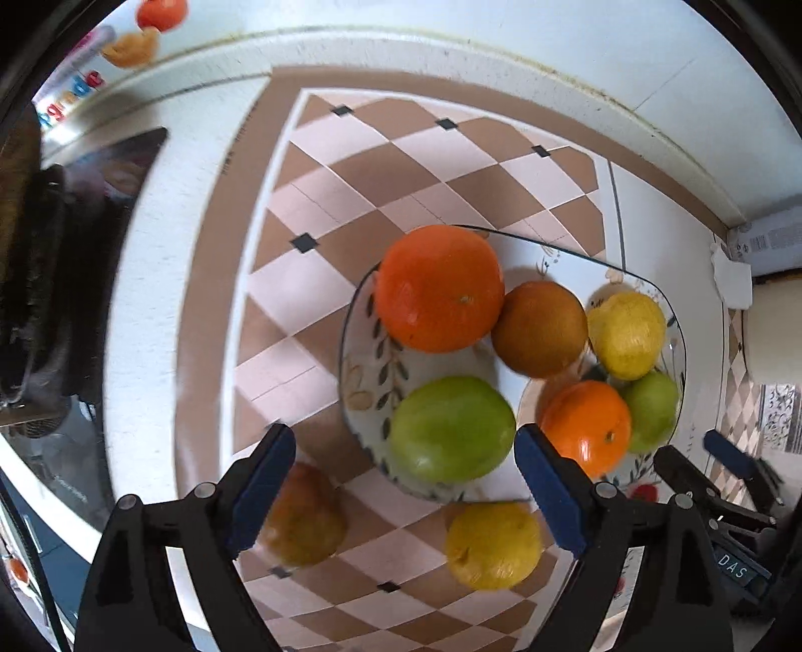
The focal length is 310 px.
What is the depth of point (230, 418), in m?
0.174
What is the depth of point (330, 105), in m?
0.189
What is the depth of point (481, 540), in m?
0.139
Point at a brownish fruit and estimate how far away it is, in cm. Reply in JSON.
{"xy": [306, 517], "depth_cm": 12.5}
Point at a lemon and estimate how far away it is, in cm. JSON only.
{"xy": [494, 544], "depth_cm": 13.5}
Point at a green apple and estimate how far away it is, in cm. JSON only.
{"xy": [452, 429], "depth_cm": 13.0}
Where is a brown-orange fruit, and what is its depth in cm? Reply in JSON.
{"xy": [539, 329], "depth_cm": 13.8}
